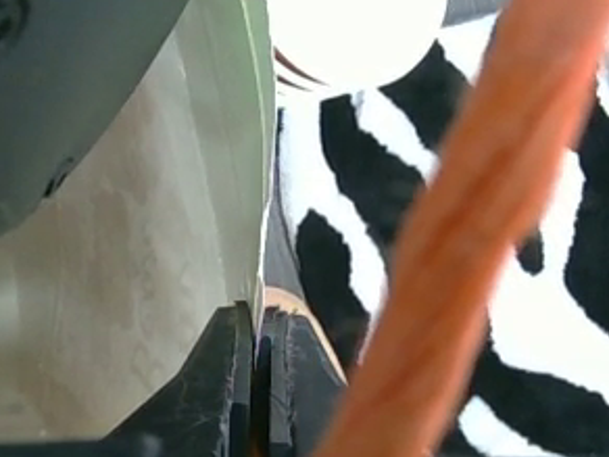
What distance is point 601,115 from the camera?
0.389m

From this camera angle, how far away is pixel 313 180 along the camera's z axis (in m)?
0.433

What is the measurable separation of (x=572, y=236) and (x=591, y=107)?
6.3cm

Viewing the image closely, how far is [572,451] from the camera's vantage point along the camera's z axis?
0.389 m

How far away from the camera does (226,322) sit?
13.3 centimetres

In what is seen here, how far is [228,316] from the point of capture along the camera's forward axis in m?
0.138

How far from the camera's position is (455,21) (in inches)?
19.77

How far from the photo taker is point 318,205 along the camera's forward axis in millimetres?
432

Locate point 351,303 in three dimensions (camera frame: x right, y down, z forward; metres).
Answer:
(0.025, 0.040, 0.436)

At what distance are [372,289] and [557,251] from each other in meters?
0.098

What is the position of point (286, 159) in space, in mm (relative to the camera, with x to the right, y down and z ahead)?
(-10, -36, 434)

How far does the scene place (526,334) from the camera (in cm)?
39.0

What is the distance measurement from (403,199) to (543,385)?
0.114 m
